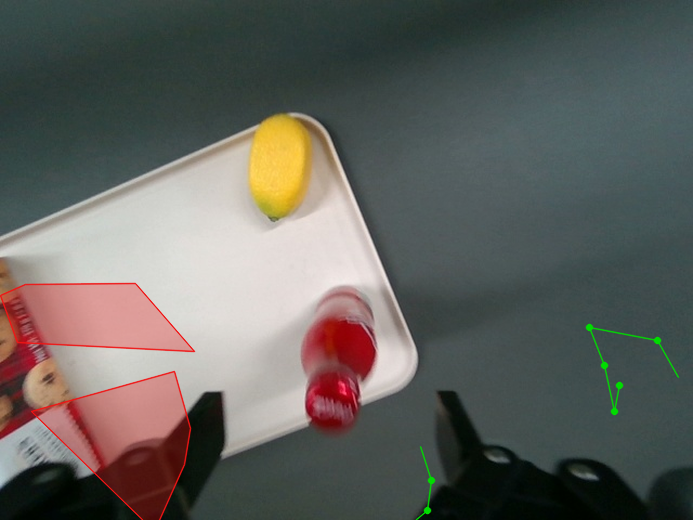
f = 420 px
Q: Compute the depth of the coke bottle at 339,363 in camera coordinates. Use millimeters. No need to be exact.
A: approx. 237 millimeters
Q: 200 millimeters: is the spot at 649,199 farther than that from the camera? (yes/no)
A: yes
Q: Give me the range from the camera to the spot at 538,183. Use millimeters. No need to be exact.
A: approx. 372 millimeters
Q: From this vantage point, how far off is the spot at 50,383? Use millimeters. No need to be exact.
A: approx. 346 millimeters
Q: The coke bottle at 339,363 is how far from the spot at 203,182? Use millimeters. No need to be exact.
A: approx. 221 millimeters
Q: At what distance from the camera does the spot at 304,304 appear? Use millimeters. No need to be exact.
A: approx. 381 millimeters
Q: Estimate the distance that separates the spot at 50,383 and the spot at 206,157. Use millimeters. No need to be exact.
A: approx. 232 millimeters
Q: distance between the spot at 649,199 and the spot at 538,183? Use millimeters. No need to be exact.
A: approx. 103 millimeters
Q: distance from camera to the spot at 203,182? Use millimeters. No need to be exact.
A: approx. 368 millimeters
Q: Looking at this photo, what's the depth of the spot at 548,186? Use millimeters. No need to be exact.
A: approx. 372 millimeters
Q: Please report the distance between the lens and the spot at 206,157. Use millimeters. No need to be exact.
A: approx. 365 millimeters
